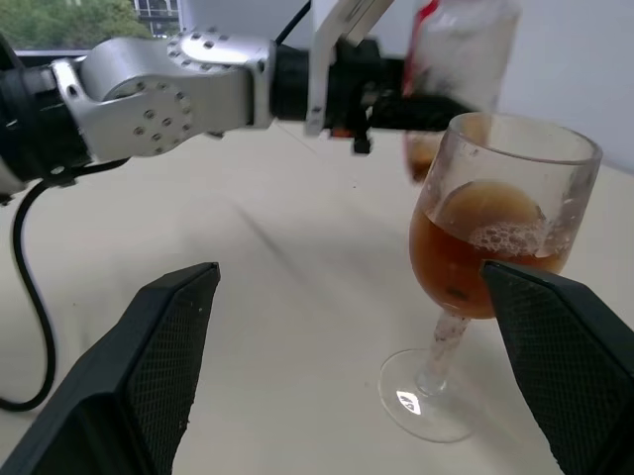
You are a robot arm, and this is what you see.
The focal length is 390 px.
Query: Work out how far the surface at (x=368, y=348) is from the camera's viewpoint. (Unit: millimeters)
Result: 285 mm
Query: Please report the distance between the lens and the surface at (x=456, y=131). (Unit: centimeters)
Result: 16.8 cm
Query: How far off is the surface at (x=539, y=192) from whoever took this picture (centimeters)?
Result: 15.1 cm
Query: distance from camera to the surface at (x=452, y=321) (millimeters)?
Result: 215 mm
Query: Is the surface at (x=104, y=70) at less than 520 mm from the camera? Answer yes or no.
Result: Yes
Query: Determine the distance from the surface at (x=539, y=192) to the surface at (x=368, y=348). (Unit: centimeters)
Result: 17.3 cm
